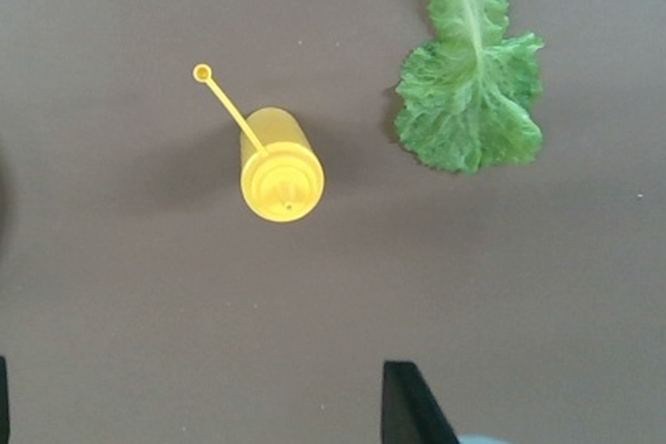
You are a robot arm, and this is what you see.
A vertical line sweeps across the photo from right to left. Which does it reach last, the green lettuce leaf or the yellow squeeze bottle at column 281, row 180?
Answer: The yellow squeeze bottle.
If the photo were mistakenly rotated 180 degrees and then flipped left-to-right, which side of centre would the green lettuce leaf be on, left or right?
Answer: Right.
If you cropped rows off the bottom of the photo one at a time, which of the yellow squeeze bottle at column 281, row 180 or the green lettuce leaf would disappear first?
Answer: The yellow squeeze bottle.
